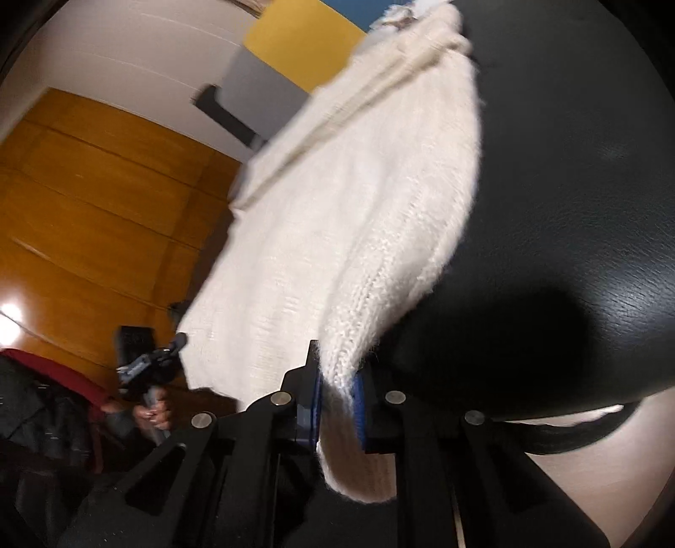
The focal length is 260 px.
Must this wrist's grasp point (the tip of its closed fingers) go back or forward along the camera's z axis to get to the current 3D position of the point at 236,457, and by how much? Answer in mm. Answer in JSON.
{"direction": "back", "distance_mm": 71}

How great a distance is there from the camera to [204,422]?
0.238 feet

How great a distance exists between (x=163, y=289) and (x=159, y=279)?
0.213ft

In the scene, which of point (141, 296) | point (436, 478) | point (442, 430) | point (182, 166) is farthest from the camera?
point (182, 166)

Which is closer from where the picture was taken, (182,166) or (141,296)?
(141,296)

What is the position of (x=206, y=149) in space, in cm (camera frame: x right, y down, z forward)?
(-95.3, -100.3, 161.1)

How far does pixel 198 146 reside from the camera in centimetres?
158.1

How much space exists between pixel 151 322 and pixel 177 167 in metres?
1.07

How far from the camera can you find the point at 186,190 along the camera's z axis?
1.45 m

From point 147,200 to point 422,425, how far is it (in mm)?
1790

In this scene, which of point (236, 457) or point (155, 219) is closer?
point (236, 457)

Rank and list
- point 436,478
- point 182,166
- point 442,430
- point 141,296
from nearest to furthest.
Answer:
point 436,478
point 442,430
point 141,296
point 182,166

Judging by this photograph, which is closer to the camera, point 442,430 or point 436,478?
point 436,478

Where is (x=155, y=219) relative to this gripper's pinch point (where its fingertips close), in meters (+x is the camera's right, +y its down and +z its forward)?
(-1.082, -0.421, 1.157)

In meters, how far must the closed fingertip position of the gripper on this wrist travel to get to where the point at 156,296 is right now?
1.44

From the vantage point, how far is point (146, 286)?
116.8cm

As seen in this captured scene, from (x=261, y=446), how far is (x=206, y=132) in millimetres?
2027

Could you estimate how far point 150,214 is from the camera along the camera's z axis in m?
1.27

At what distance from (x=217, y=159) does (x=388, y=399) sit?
6.668ft

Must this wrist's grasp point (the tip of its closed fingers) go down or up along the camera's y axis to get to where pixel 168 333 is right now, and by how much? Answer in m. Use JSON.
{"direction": "down", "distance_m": 0.237}

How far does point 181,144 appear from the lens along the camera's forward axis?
4.916 feet

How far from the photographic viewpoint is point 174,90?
1.14 m

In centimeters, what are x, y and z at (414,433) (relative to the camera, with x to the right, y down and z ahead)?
(2.5, 4.6, 6.7)

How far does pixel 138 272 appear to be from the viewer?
3.798 ft

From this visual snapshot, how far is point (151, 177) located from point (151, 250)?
54.6 cm

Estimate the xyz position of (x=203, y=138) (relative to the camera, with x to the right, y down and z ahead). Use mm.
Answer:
(-966, -1072, 1546)

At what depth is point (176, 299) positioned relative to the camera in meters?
1.25
